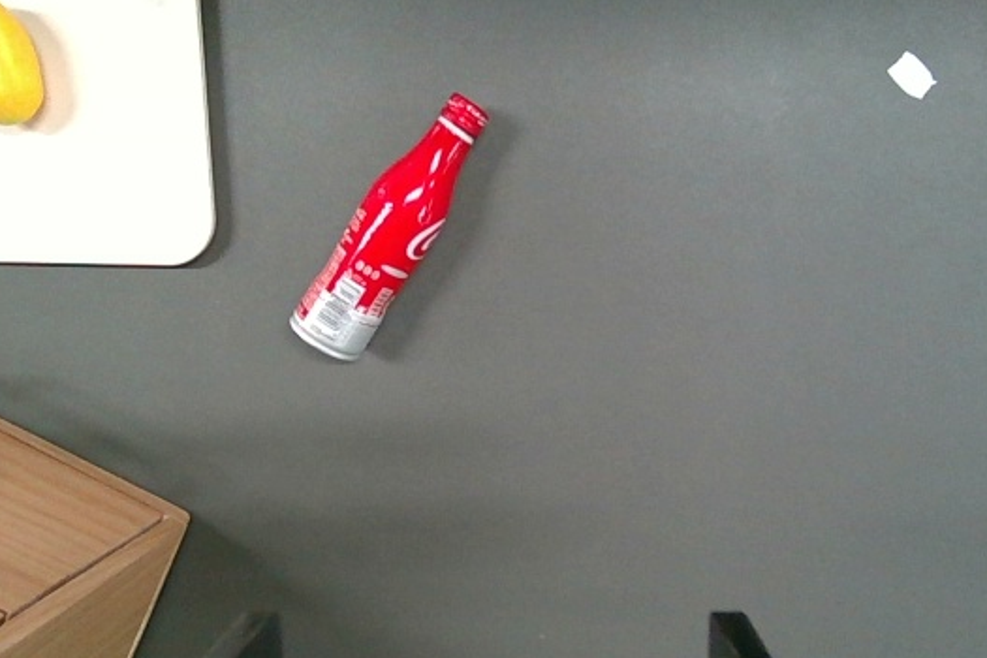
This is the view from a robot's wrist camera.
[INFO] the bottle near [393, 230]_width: 5 centimeters
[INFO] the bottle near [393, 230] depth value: 46 centimeters
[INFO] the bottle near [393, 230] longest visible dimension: 19 centimeters
